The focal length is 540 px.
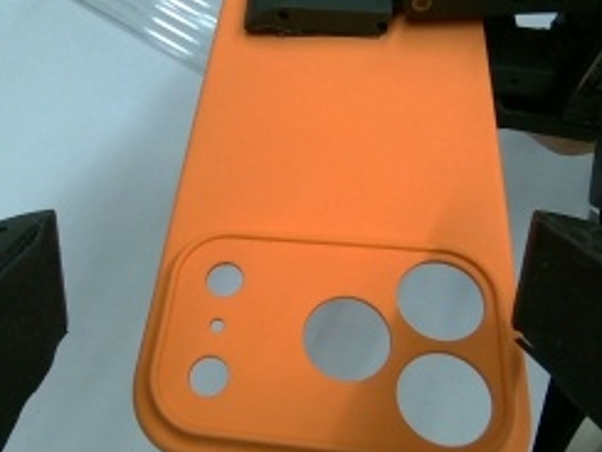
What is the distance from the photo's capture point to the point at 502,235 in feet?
0.383

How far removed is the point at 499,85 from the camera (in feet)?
0.541

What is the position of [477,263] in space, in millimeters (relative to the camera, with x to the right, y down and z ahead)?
(36, 8, 114)

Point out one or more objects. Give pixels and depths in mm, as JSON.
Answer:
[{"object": "orange phone case", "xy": [339, 248], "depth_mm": 114}]

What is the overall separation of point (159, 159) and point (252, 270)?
0.183 metres

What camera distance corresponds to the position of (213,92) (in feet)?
0.444

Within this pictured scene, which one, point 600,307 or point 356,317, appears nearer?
point 600,307

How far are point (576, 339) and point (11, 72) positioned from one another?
29.2cm

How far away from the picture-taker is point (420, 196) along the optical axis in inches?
4.79

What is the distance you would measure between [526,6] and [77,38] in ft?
0.808

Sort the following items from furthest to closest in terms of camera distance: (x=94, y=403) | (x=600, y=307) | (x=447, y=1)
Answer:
1. (x=94, y=403)
2. (x=447, y=1)
3. (x=600, y=307)

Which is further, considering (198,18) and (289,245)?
(198,18)

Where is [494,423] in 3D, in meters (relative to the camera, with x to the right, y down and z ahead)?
(0.035, 0.036, 0.099)

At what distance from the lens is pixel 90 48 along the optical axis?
297mm

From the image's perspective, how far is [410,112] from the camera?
13.4 cm

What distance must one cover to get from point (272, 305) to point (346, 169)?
37 millimetres

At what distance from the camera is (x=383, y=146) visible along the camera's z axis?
5.06 inches

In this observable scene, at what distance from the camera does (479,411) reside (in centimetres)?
26.2
